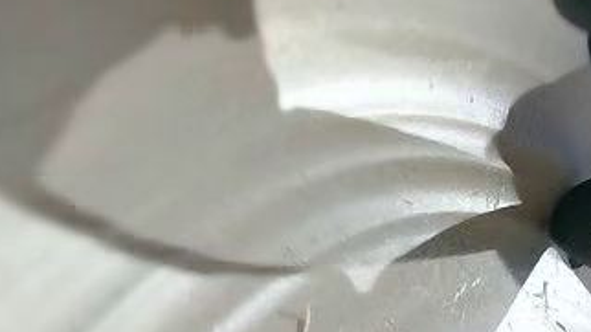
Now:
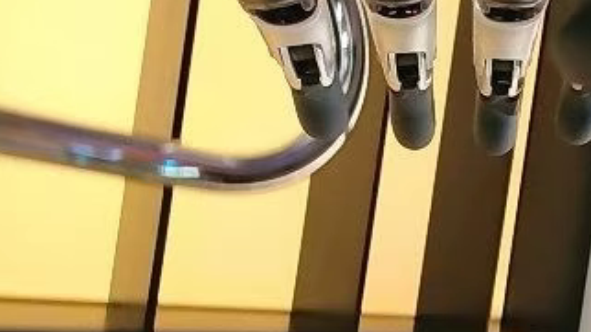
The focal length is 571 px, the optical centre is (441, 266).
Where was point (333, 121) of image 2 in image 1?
moved
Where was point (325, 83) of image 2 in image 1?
moved
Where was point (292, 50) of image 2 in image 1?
moved
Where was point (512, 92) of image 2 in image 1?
moved
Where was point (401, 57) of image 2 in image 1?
moved
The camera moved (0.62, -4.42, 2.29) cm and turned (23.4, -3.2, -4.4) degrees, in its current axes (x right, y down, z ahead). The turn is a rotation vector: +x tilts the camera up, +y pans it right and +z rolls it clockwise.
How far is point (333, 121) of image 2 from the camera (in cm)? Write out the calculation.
In image 1: it moved, so can't triangulate
Depth ~ 15.6 cm
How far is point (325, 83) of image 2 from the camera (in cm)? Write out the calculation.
In image 1: it moved, so can't triangulate
Depth ~ 14.3 cm
